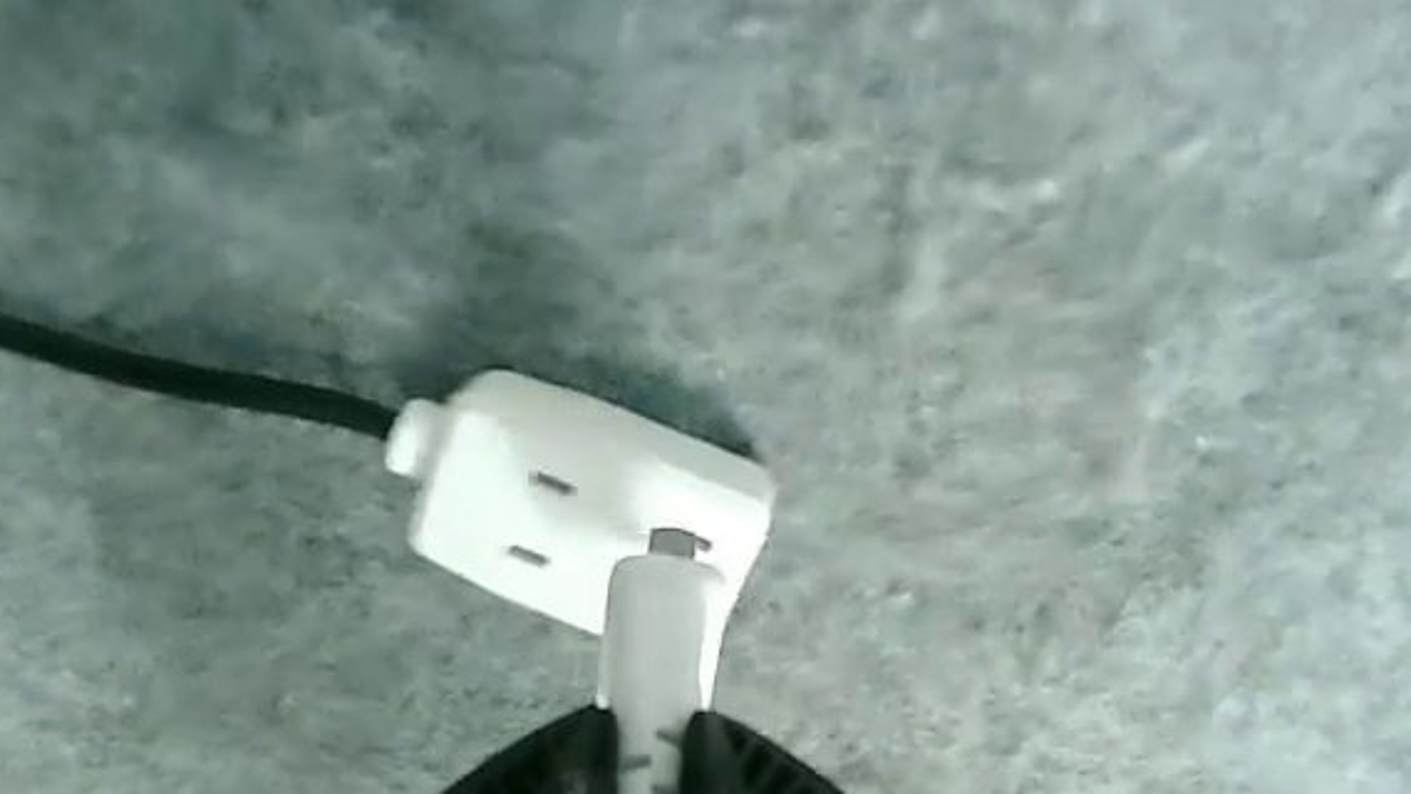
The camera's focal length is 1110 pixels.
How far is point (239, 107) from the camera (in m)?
0.159
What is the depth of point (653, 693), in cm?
12.9
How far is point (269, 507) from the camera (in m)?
0.182
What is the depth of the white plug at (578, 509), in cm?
16.9
